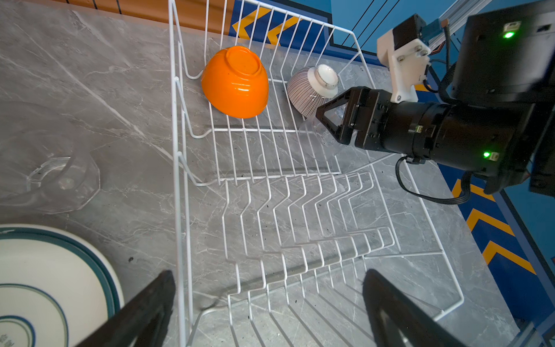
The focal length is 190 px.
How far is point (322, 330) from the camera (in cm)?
28.2
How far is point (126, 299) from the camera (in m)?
0.215
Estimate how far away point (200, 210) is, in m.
0.275
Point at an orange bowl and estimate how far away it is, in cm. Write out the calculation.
Pixel: (234, 82)
Edge pixels: (201, 82), (268, 82)
Size in pixels = 268 - 201 = 67 px
Real size ≈ 10.5 cm
Depth = focal length * real size / size in pixels = 190 * 10.5 / 67 = 29.8 cm
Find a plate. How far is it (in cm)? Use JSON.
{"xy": [60, 288], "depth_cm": 18.0}
